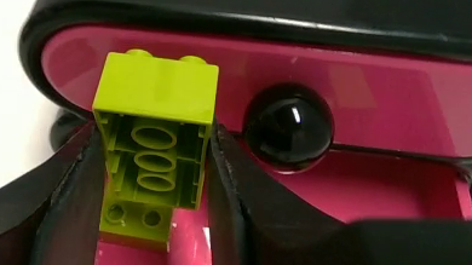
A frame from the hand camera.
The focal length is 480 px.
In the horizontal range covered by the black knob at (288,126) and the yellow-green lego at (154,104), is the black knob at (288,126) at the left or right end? right
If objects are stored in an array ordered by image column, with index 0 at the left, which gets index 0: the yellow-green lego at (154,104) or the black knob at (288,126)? the yellow-green lego
